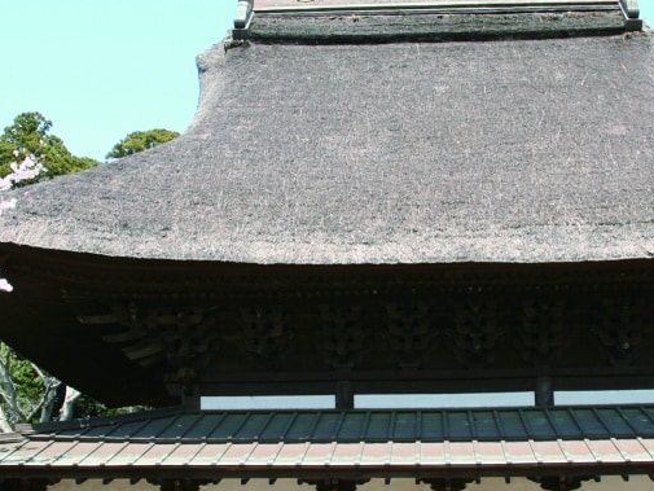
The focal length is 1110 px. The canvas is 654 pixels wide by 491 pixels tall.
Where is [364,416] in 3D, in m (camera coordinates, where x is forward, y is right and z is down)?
(10.75, 0.37, 1.66)

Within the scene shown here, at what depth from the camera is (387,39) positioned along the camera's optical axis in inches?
617

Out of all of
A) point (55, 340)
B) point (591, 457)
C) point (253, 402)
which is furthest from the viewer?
point (55, 340)

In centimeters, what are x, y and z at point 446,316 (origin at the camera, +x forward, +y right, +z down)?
(1071, 115, 69)

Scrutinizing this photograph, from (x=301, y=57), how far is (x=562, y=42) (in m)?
3.62

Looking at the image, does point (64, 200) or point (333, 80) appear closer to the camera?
point (64, 200)

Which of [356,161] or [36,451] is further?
[356,161]

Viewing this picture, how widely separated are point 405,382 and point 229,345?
5.89 feet

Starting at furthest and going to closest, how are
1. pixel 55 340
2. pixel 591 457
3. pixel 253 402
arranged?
1. pixel 55 340
2. pixel 253 402
3. pixel 591 457

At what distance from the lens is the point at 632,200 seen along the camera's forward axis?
10.4m

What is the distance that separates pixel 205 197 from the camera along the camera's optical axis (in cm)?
1077

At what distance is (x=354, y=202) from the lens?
35.1ft

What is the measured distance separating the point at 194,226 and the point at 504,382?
339 centimetres

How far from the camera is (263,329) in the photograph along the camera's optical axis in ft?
35.2

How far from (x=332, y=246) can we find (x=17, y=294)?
10.9ft

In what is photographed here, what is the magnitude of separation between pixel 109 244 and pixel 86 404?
20471mm

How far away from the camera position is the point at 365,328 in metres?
10.8

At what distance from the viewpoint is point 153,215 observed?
10341 millimetres

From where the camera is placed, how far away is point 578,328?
35.5 feet

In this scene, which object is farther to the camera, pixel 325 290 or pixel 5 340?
pixel 5 340

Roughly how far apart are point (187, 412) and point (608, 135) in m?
5.31

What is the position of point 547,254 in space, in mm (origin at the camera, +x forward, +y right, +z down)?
(9775, 1941, 80)

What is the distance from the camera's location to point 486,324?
1056 cm
